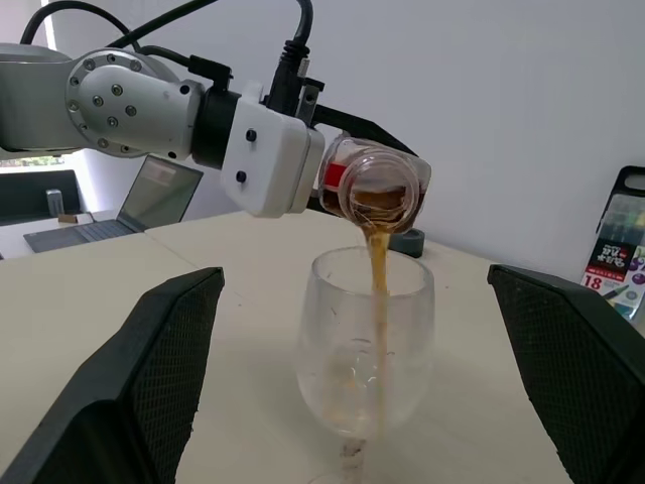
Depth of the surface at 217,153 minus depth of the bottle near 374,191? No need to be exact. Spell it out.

Fifty-one millimetres.

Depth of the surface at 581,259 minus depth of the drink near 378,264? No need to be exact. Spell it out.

Three hundred ninety-nine millimetres.

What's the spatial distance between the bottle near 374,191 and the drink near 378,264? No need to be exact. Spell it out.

Thirty-four millimetres.

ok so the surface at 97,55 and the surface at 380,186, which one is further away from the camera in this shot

The surface at 97,55.

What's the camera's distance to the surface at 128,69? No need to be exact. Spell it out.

Two hundred ten millimetres.

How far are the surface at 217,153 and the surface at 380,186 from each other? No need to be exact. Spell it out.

One hundred three millimetres.

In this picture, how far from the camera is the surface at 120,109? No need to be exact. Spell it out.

Two hundred thirteen millimetres.

